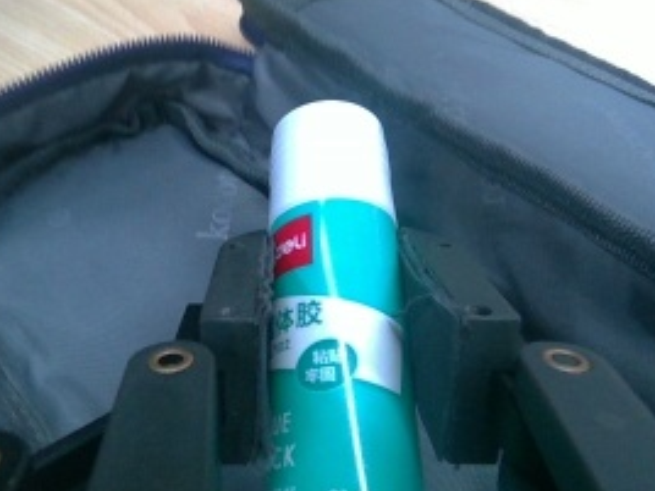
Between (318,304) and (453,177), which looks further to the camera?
(453,177)

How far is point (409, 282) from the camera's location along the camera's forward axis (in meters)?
0.084

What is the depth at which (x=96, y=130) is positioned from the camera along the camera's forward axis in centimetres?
16.3

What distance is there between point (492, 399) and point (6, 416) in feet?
0.355

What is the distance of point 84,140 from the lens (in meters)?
0.163

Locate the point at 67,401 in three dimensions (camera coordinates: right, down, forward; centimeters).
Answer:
(-6.2, 3.7, 12.2)

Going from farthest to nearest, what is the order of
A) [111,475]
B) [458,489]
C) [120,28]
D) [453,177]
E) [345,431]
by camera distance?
[120,28]
[453,177]
[458,489]
[345,431]
[111,475]

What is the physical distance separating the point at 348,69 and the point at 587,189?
6.8 centimetres

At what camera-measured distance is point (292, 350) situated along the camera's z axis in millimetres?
78

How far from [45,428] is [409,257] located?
9.3 cm

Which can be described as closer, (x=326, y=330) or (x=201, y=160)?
(x=326, y=330)

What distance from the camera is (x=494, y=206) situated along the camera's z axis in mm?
132

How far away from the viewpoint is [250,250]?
0.085m

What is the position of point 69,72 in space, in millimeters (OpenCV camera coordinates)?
(-72, -49, 143)

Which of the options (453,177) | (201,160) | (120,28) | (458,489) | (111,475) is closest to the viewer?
(111,475)

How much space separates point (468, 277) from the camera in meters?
0.080

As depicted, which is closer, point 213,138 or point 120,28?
point 213,138

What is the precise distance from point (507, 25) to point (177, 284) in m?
0.158

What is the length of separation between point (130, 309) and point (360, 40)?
0.101 m

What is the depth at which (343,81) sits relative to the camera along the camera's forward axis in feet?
0.491

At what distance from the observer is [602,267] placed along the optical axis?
11.8 cm

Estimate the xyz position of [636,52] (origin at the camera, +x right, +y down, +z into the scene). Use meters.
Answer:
(0.121, -0.076, 0.216)

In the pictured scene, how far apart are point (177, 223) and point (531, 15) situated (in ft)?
0.572
